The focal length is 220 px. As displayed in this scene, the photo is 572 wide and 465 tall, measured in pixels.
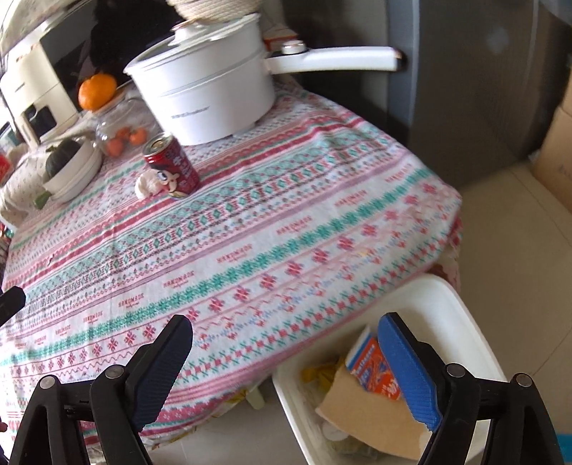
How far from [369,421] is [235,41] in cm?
53.6

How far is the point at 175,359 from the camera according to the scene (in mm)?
82

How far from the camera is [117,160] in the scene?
0.44 meters

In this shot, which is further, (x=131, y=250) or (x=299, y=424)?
(x=131, y=250)

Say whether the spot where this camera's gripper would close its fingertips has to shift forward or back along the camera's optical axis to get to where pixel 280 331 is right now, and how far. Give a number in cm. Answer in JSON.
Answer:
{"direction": "forward", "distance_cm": 7.6}

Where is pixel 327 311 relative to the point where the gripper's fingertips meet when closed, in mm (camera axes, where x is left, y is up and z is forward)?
(-34, -23, 78)

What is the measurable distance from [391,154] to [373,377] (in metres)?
0.30

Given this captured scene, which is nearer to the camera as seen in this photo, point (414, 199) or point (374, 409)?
point (414, 199)

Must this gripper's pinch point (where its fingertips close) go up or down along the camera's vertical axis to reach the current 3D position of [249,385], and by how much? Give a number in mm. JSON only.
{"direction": "down", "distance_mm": 93}

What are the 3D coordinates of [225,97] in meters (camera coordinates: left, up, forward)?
(0.085, 0.203, 0.312)

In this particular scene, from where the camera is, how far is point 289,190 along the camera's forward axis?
0.29 metres

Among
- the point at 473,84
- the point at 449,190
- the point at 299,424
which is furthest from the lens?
the point at 473,84

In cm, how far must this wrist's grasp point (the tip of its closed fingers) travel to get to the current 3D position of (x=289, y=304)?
9.3

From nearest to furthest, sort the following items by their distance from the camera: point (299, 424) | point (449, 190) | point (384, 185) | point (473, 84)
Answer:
point (299, 424) < point (449, 190) < point (384, 185) < point (473, 84)

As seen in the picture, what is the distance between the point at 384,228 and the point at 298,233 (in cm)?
8.7

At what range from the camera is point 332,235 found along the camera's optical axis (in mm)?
250

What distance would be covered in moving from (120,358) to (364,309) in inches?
10.24

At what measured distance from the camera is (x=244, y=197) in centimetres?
30.0

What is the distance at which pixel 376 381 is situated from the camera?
292mm

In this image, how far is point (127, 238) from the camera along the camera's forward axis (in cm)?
30.4

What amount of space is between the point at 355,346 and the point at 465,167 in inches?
21.84

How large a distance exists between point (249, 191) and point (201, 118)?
14.5cm

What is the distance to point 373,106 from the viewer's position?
0.44 metres

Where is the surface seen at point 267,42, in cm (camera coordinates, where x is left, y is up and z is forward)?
(4.5, 48.3, 47.7)

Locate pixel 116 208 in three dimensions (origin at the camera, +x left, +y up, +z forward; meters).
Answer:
(0.277, 0.052, 0.346)

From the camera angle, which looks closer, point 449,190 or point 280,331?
point 280,331

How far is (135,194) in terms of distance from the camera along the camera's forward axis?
355mm
